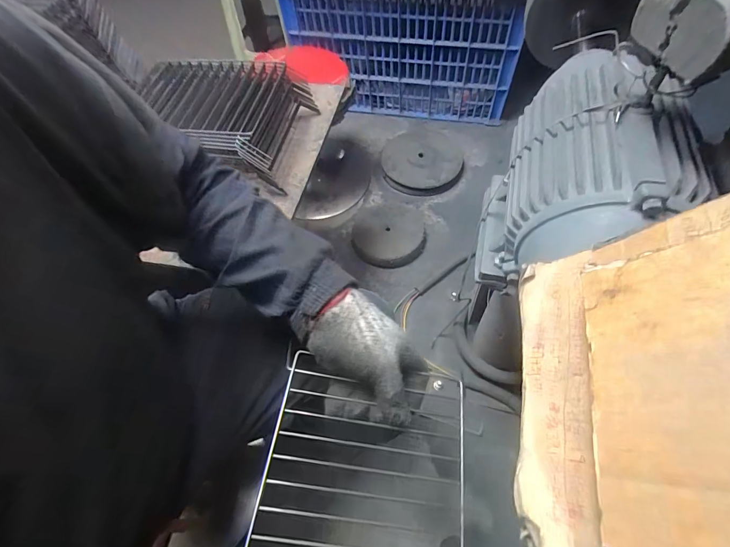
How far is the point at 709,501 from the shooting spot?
12.6 cm

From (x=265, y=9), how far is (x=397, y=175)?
3.532 ft

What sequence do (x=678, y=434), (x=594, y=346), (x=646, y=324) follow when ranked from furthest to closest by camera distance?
(x=594, y=346), (x=646, y=324), (x=678, y=434)

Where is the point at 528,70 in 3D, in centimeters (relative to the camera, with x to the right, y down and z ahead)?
(56.0, -69.1, 121.8)

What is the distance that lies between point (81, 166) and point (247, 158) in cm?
32.0

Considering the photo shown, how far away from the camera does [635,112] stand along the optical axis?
0.35 m

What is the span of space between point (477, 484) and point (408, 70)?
1.32m

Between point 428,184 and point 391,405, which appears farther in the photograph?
point 428,184

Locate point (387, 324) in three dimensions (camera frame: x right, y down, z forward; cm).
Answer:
(2.5, 5.1, 37.2)

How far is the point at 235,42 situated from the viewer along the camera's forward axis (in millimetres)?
1504

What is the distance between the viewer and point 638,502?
14.5cm

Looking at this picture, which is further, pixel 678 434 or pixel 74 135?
pixel 74 135

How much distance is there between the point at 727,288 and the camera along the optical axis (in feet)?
0.47

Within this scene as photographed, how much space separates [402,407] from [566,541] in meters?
0.20

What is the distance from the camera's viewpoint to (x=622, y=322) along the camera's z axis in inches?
6.92

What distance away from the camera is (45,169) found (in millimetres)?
239

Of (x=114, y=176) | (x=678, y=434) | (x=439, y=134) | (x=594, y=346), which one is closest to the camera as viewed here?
(x=678, y=434)

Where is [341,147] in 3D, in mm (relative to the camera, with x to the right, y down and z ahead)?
(-84, -486, 1420)

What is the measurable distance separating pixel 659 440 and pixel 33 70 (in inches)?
14.65

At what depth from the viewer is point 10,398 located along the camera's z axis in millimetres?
214

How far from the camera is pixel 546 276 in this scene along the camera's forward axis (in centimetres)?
26.2

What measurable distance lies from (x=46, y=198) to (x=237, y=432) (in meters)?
0.32

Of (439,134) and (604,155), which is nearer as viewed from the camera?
(604,155)
